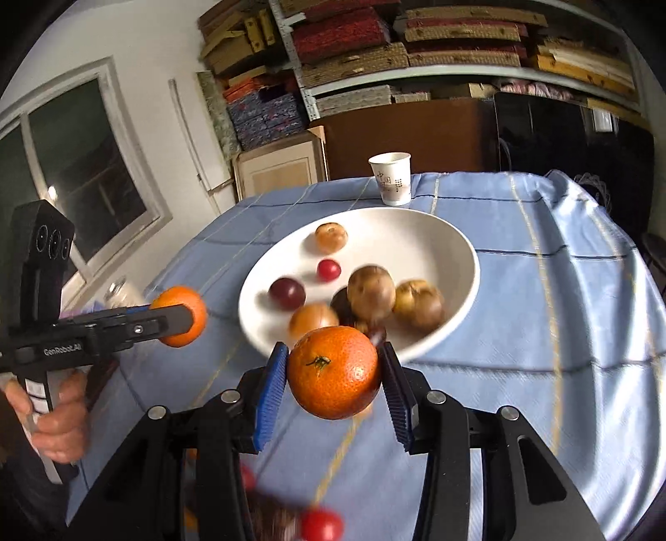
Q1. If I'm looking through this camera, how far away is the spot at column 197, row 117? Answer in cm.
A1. Along the camera's viewing axis, the spot at column 197, row 117 is 116 centimeters out.

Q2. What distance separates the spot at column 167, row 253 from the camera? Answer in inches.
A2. Measured from the camera, the spot at column 167, row 253 is 48 inches away.

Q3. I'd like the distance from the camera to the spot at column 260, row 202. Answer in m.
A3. From the viewpoint of this photo, the spot at column 260, row 202 is 0.64 meters away.

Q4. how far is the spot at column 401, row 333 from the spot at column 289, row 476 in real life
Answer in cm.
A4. In the real scene, the spot at column 289, row 476 and the spot at column 401, row 333 are separated by 15 centimeters, point to point.

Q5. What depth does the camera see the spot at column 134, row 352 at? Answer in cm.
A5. The z-distance from the camera to the spot at column 134, row 352 is 31 centimeters.

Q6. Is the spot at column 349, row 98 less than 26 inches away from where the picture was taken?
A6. Nope

